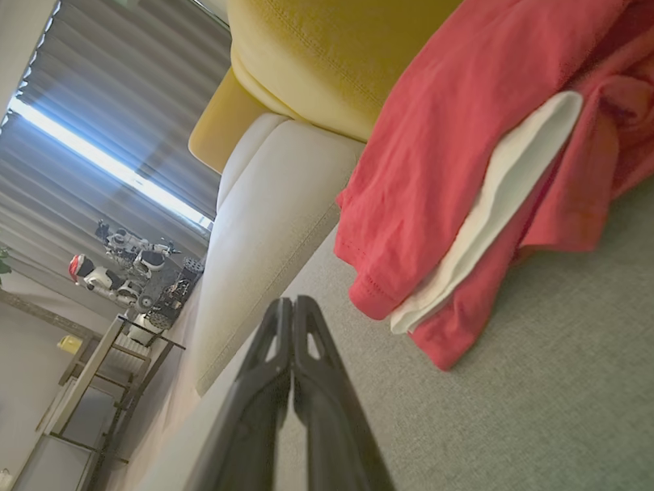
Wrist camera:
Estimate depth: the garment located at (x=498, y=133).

182 millimetres

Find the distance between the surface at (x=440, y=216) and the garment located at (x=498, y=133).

45 millimetres

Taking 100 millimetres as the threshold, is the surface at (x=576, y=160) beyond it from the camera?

yes

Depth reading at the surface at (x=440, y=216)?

208 millimetres

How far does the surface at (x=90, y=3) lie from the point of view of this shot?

3123 millimetres

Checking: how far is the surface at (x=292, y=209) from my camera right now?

708 millimetres

